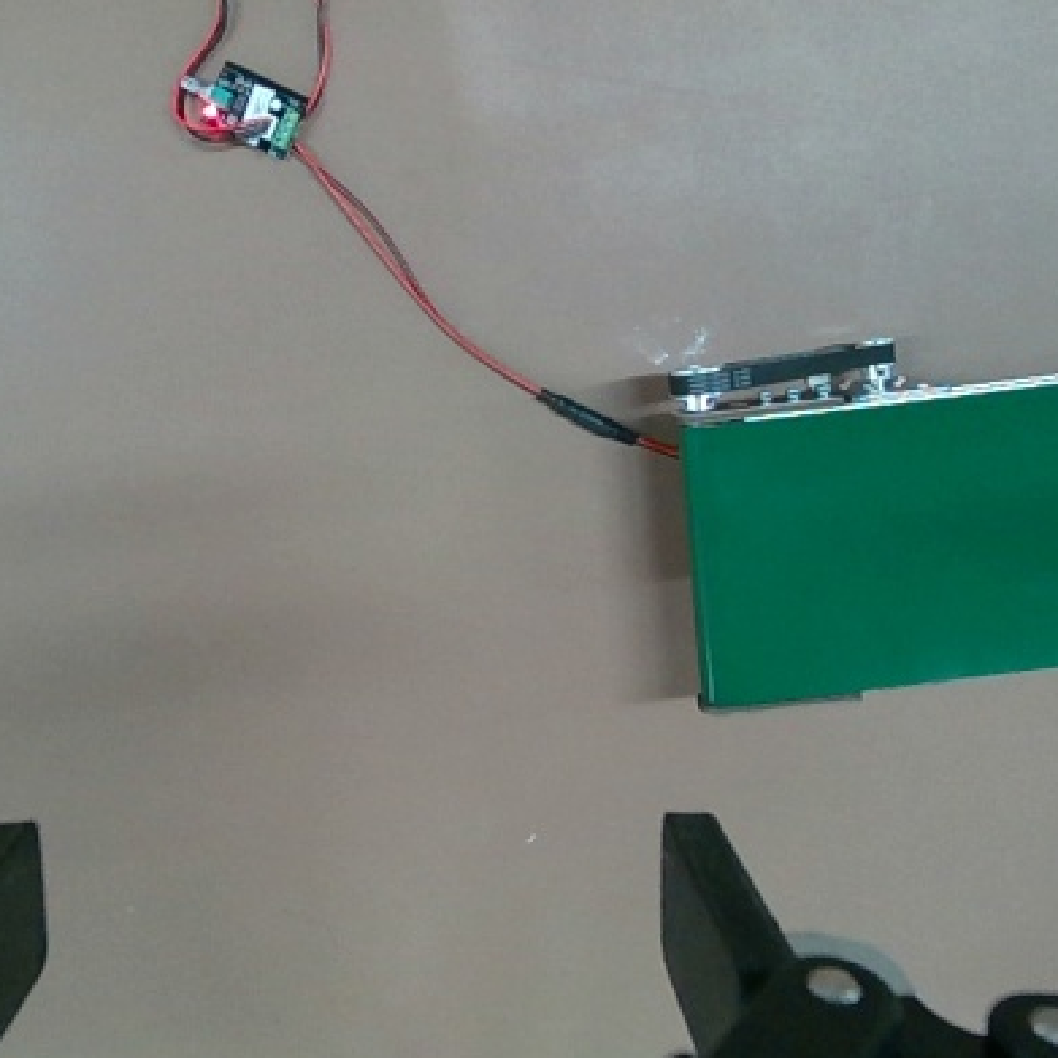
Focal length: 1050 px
The span of the small circuit board at (250, 101) along its longest direction is 5.1 centimeters.
Judging by eye, the small circuit board at (250, 101) is 55.3 centimeters from the camera.
The estimated width of the small circuit board at (250, 101) is 3.4 centimeters.
